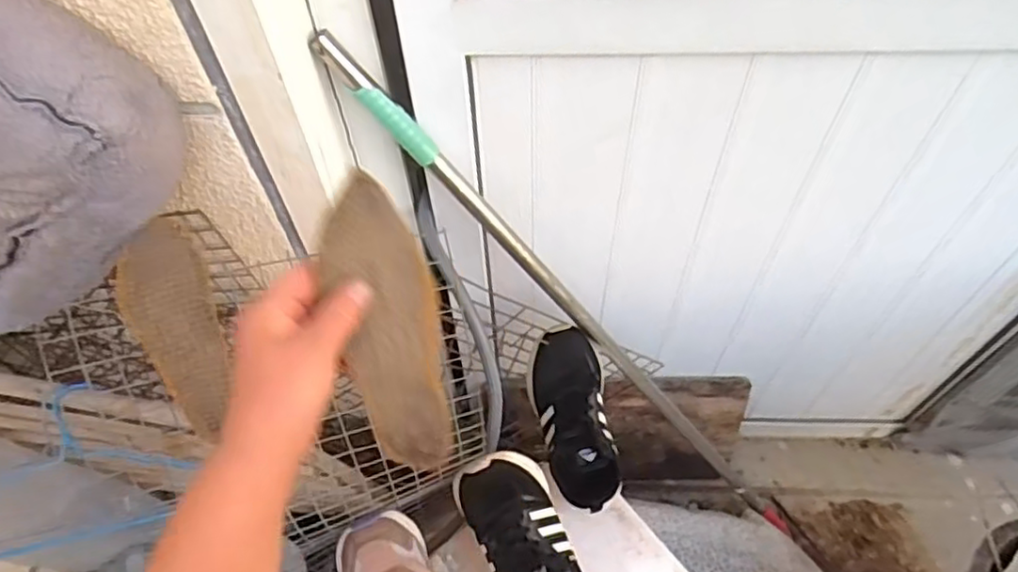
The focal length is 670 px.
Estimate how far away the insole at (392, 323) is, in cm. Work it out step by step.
Endpoints: (346, 179), (446, 461)
Physical span ≈ 19.3 cm
Span in the image = sqrt((446 - 346)^2 + (461 - 179)^2) = 299 px
Depth = focal length * physical span / span in the image = 670 * 19.3 / 299 = 43.2 cm
